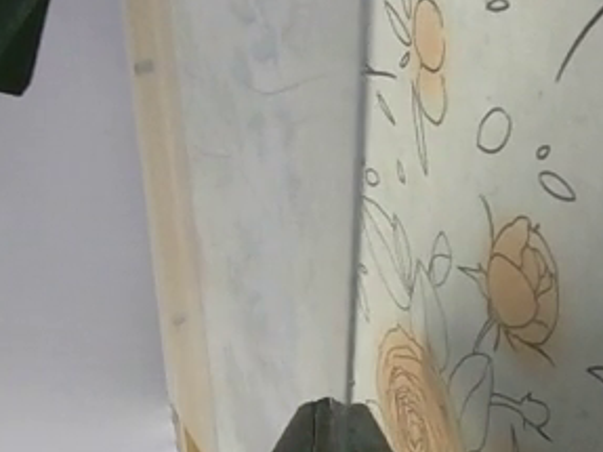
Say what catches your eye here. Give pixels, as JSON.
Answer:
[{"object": "thin clear pane", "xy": [261, 108]}]

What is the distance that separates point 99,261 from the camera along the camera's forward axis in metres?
0.63

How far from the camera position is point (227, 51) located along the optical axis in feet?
0.84

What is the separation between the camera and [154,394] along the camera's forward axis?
70.4 cm

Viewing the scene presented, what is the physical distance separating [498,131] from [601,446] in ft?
0.13

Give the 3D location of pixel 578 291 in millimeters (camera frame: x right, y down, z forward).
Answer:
(31, 7, 101)

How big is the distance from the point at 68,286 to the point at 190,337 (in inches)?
8.98

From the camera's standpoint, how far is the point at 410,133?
0.465 ft

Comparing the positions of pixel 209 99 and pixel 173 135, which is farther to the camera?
pixel 173 135

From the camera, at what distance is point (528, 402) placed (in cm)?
11.8

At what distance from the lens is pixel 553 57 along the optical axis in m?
0.10

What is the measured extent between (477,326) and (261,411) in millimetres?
199

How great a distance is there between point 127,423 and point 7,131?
0.26 m

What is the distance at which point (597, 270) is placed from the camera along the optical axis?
9.6cm

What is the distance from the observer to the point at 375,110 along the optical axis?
0.510 ft

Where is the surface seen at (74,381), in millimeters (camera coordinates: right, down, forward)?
(-168, 117, 676)

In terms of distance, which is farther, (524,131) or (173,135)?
(173,135)
